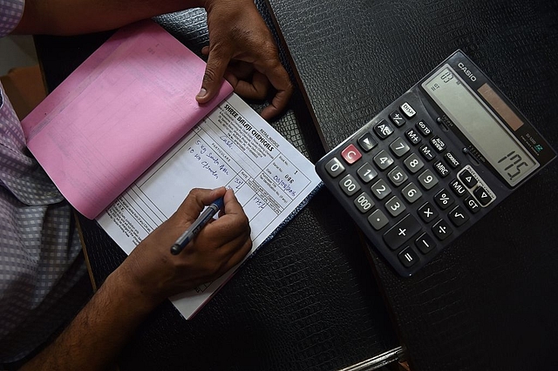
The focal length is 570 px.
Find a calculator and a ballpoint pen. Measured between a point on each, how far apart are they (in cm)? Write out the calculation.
Calculator: pixel (434, 163), depth ≈ 55.6 cm
Ballpoint pen: pixel (197, 225), depth ≈ 55.3 cm
Offset in the image plane ≈ 23.8 cm
Depth offset = 55.6 − 55.3 = 0.3 cm
Distance = √(offset in the image plane² + depth offset²) = √(23.8² + 0.3²) = 23.8 cm
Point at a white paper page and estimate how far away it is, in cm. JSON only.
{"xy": [214, 167], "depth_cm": 61.6}
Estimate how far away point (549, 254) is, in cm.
54.7
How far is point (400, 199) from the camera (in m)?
0.551
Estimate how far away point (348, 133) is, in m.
0.581
